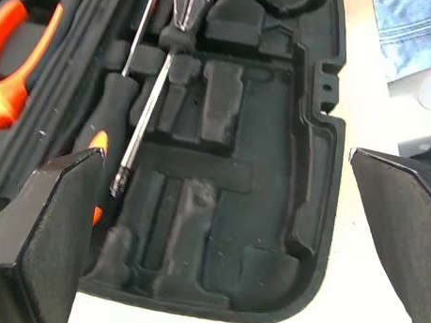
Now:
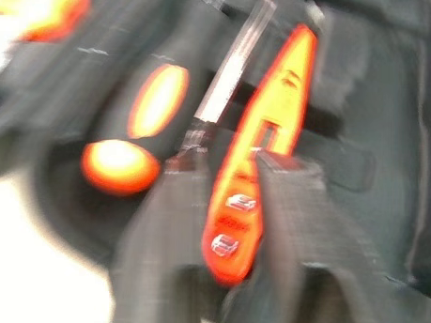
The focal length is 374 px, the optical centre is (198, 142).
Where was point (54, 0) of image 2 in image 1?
[7, 96]
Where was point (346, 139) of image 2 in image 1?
[237, 156]
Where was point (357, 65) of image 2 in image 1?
[234, 103]
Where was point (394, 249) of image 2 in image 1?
[273, 230]
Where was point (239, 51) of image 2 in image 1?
[146, 110]
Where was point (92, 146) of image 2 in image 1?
hidden
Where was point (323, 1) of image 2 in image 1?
[213, 49]
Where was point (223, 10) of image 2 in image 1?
[133, 78]
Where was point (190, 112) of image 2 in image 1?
[117, 161]
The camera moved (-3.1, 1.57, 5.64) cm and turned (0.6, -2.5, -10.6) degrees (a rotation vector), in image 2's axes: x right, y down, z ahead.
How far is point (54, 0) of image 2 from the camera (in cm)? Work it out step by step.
Match in image 1: (7, 96)
Lens distortion: small
With the camera's turn undone = (7, 96) rotated by (-0.6, 2.5, 10.6) degrees = (38, 69)
Shift in y = 69 - 0 = 69 px
Pixels from centre = 69 - 142 = -73 px
Depth = (focal length · move down - pixels from centre · move ahead) / shift = (374 · 1.57 - (-73) · 5.64) / 69 = (587.18 - (-411.72)) / 69 = 998.9 / 69 = 14.5 cm
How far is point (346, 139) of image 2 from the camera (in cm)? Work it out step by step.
Match in image 1: (237, 156)
Lens distortion: small
With the camera's turn undone = (237, 156) rotated by (-0.6, 2.5, 10.6) degrees = (250, 168)
Shift in x = 250 - 346 = -96 px
Pixels from centre = 250 - 198 = 52 px
Depth = (focal length · move right - pixels from centre · move ahead) / shift = (374 · (-3.1) - 52 · 5.64) / (-96) = (-1159.4 - 293.28) / (-96) = -1452.68 / (-96) = 15.1 cm
